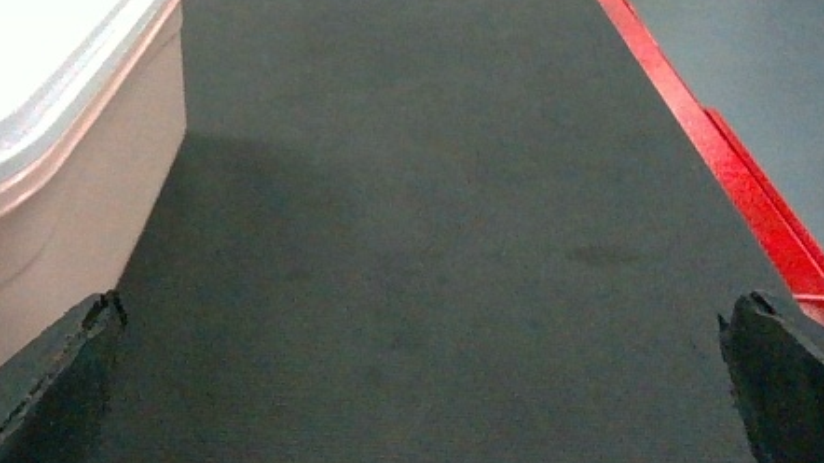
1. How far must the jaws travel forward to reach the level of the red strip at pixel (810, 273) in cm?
26.8cm more.
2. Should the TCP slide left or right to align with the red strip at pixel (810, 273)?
right
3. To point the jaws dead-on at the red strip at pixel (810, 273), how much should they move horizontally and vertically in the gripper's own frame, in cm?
Move the gripper 25.8cm to the right and 21.4cm down.
